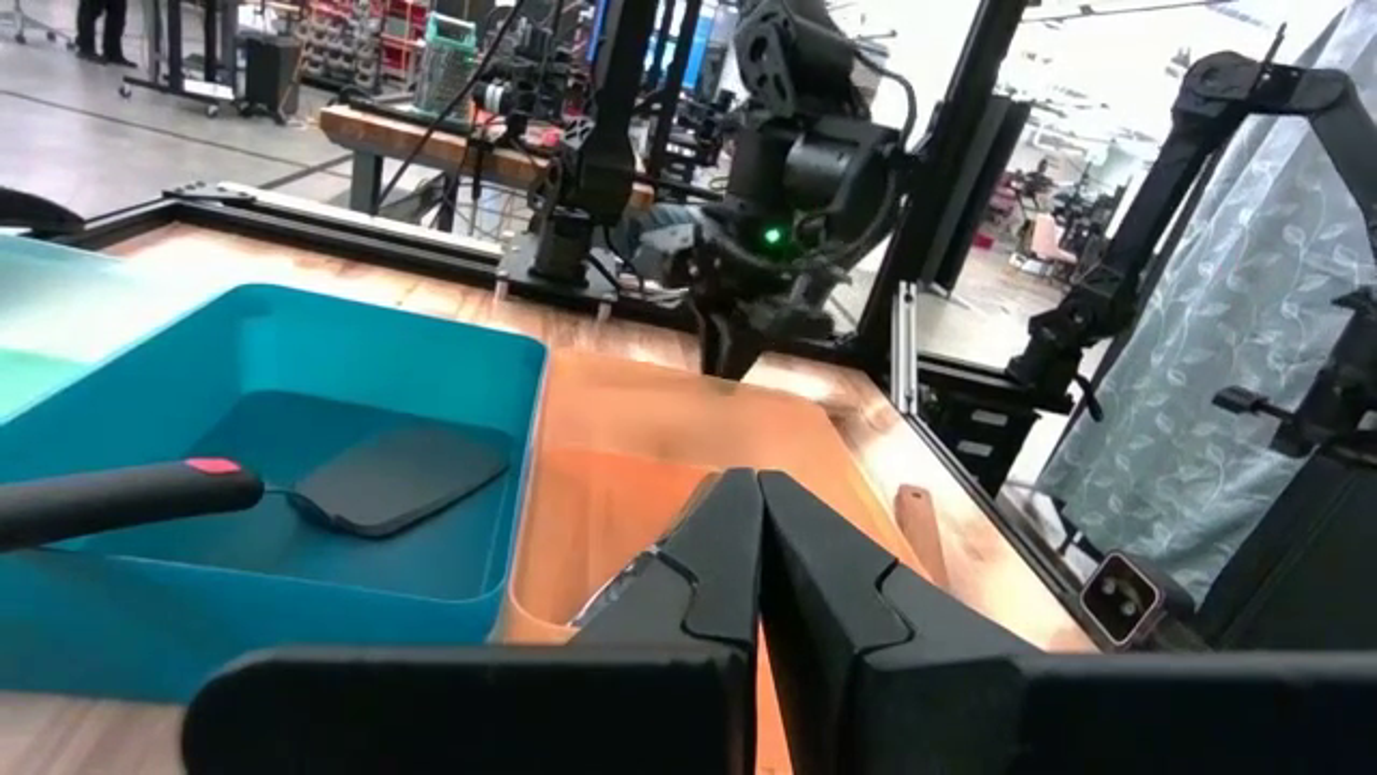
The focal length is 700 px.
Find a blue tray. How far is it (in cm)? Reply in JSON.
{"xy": [285, 373], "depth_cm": 44.9}
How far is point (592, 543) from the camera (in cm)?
39.0
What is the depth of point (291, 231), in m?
0.73
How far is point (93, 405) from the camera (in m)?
0.30
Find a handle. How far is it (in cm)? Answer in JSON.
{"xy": [65, 506], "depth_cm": 20.9}
